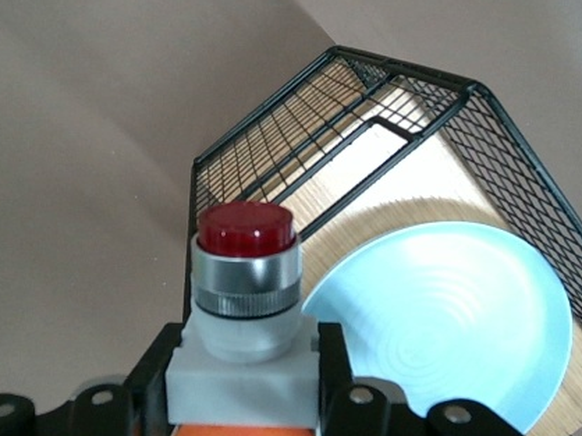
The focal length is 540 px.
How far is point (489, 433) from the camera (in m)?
0.102
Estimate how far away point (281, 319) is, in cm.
13.7
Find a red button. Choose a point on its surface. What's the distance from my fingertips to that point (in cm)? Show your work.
Where the fingertips would meet: at (250, 371), depth ≈ 16.4 cm
Red button: at (247, 229), depth ≈ 13.5 cm
Ahead = object depth - fingertip depth = 13.5 - 16.4 = -2.9 cm
Right of the fingertips ≈ 0.1 cm
Down from the fingertips ≈ -4.7 cm
Total distance = √(ahead² + right² + down²) = √((-2.9)² + 0.1² + (-4.7)²) = 5.5 cm
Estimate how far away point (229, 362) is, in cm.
13.7
